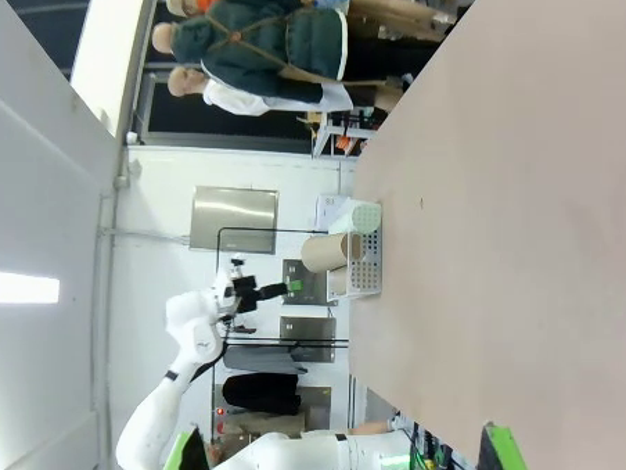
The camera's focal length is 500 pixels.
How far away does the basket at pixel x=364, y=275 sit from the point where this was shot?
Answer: 1.07 m
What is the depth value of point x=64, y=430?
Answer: 3.22 m
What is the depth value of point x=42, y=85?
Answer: 2.69 m
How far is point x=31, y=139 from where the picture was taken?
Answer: 2.66 m
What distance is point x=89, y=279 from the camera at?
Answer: 3.86 m
